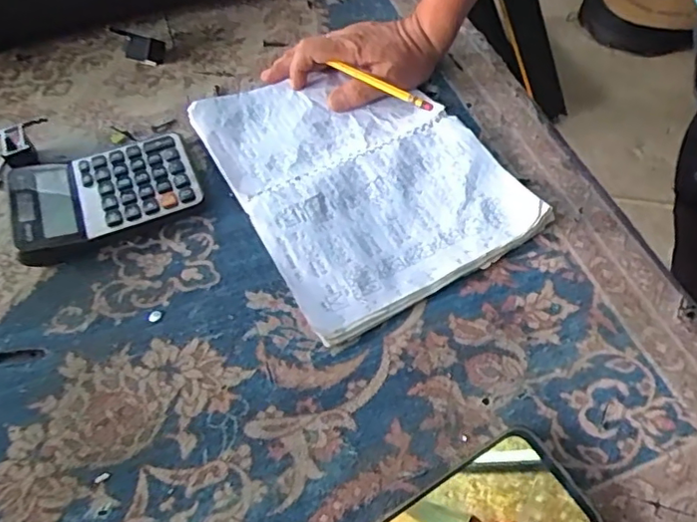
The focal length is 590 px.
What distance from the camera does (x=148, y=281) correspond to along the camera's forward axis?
0.468 meters

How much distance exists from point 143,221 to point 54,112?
208 millimetres

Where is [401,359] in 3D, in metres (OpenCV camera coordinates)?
(0.037, 0.066, 0.402)

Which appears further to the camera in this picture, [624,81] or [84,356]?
[624,81]

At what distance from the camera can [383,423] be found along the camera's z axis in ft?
1.234

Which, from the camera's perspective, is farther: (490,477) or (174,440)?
(174,440)

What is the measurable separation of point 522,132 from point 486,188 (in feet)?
0.274

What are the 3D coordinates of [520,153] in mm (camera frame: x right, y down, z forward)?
(151, -94, 501)

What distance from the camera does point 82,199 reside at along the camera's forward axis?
50.6cm

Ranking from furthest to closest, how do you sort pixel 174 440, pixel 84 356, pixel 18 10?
1. pixel 18 10
2. pixel 84 356
3. pixel 174 440

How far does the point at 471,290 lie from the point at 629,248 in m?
0.125

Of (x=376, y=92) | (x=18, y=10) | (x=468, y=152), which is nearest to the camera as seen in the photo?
(x=468, y=152)

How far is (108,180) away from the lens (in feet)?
1.709

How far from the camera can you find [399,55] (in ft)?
1.822

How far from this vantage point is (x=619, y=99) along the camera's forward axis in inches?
65.76

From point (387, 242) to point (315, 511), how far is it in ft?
0.643

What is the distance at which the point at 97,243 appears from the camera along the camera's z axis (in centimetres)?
48.7

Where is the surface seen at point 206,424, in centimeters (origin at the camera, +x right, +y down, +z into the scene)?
(-8.8, 10.4, 39.3)

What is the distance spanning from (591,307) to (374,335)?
0.504 feet

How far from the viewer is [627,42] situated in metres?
1.773

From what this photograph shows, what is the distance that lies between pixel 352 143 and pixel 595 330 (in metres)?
0.265

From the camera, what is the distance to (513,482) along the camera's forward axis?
334 mm

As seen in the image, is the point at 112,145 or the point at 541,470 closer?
the point at 541,470
